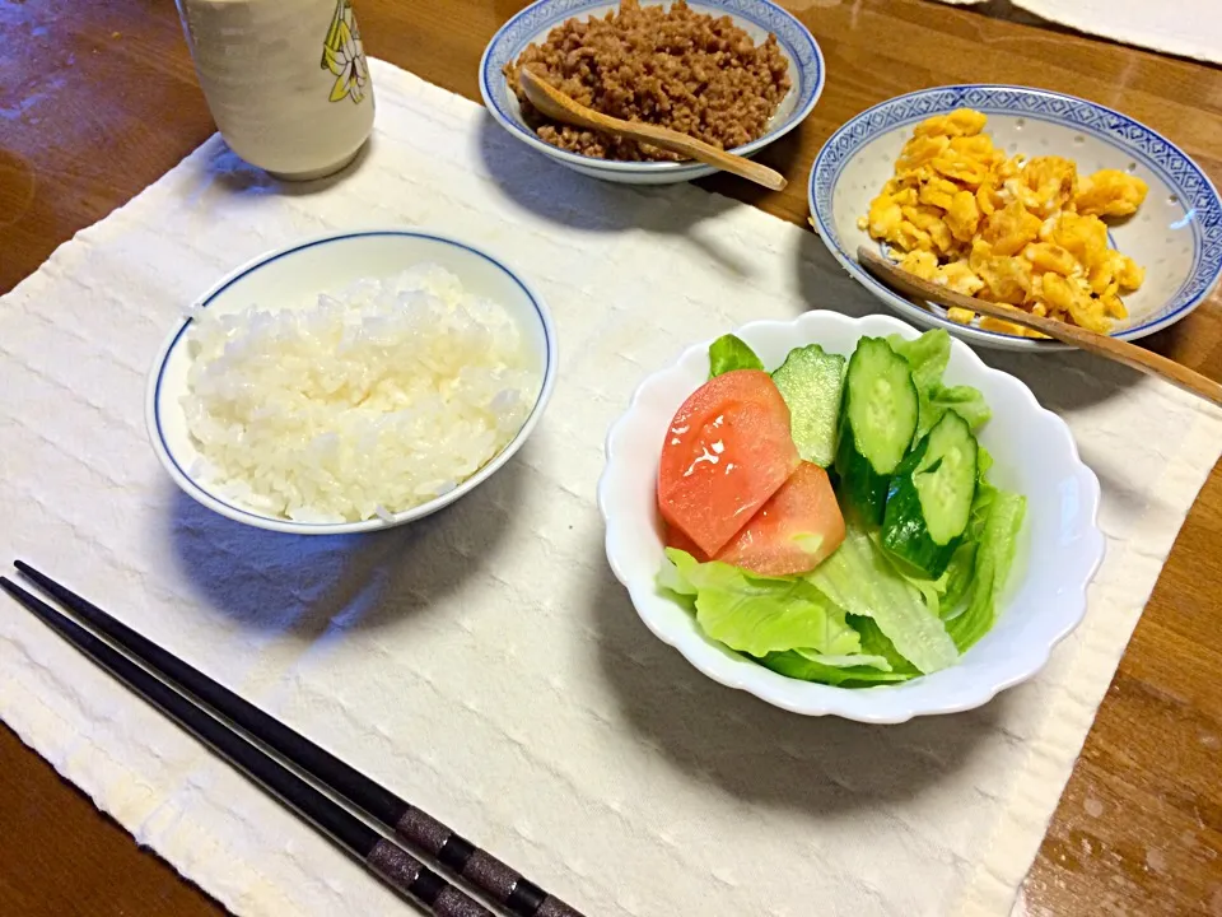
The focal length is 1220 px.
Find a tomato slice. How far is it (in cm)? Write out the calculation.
Pixel: (724, 457)
Edge pixels: (690, 539), (761, 372)
Span in the image = √((761 − 690)² + (539 − 372)²) = 181 px
True span ≈ 4.9 cm
Distance from the camera = focal length × true span ÷ span in the image = 1220 × 4.9 ÷ 181 = 33.0 cm
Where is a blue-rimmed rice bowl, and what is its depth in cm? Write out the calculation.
Pixel: (302, 291)
Edge pixels: (145, 417), (519, 279)
Span in the image = √((519 − 145)² + (417 − 279)²) = 399 px
True span ≈ 12.9 cm
Distance from the camera = focal length × true span ÷ span in the image = 1220 × 12.9 ÷ 399 = 39.4 cm
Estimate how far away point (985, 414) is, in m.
0.345
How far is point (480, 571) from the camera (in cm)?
37.5
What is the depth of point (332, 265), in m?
0.412
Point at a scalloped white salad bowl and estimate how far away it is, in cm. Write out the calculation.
Pixel: (1015, 469)
Edge pixels: (598, 488), (1099, 564)
Span in the image = √((1099 − 598)² + (564 − 488)²) = 507 px
True span ≈ 13.3 cm
Distance from the camera = focal length × true span ÷ span in the image = 1220 × 13.3 ÷ 507 = 32.0 cm
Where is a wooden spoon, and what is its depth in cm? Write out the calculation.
Pixel: (640, 130)
Edge pixels: (518, 84), (786, 184)
Span in the image = √((786 − 518)² + (184 − 84)²) = 286 px
True span ≈ 10.5 cm
Distance from the camera = focal length × true span ÷ span in the image = 1220 × 10.5 ÷ 286 = 44.8 cm
